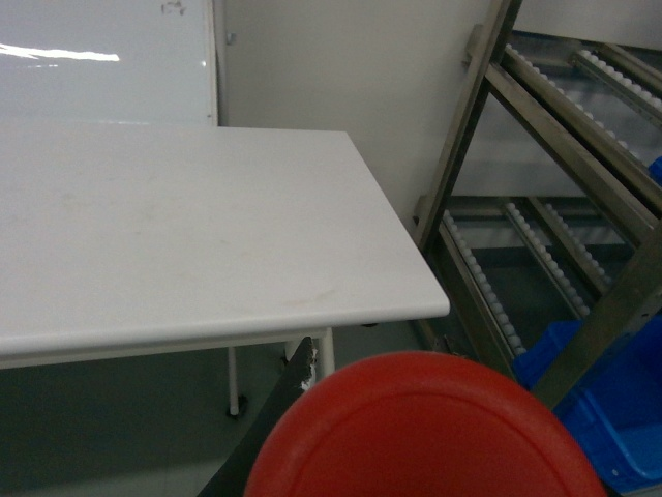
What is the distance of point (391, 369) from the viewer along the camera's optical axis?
71 mm

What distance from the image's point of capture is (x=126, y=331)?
15.95 inches

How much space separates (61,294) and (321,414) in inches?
17.98

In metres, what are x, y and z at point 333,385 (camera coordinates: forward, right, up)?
(0.071, -0.001, -0.021)

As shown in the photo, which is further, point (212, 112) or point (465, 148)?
point (465, 148)

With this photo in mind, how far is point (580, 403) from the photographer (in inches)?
33.12

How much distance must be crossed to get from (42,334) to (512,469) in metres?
0.445

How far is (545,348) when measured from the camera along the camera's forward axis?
92.7 centimetres

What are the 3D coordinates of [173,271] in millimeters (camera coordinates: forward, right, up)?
(473, -190, -10)

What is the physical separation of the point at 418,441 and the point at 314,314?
397 mm

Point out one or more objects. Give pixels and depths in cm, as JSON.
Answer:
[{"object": "red button", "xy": [424, 429], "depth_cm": 6.4}]

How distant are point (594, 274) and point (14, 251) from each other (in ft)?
4.723

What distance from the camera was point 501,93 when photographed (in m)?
0.960

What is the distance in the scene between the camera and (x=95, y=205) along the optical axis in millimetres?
544

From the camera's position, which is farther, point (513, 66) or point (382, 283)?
point (513, 66)

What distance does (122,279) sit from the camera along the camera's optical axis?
0.453m

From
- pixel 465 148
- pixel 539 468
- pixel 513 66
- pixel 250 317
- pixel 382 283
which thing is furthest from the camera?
pixel 465 148

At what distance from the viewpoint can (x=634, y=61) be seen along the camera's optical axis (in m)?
1.177
